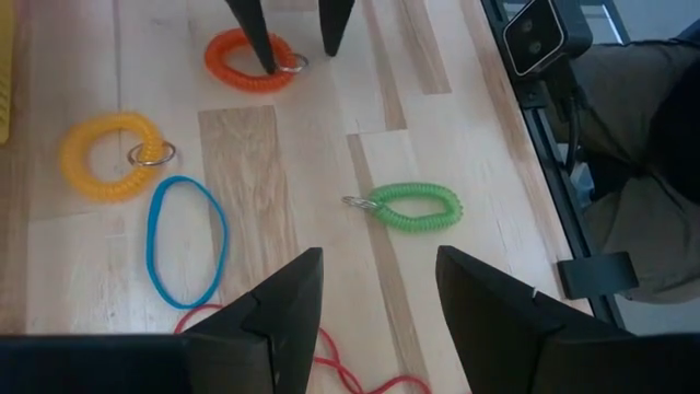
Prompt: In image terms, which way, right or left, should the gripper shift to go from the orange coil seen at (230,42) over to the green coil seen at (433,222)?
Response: right

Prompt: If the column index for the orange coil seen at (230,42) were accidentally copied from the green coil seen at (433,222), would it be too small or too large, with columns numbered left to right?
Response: too large

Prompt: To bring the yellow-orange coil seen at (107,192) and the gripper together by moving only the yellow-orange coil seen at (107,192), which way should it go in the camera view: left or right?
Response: right

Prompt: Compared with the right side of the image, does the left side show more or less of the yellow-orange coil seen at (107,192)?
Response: more

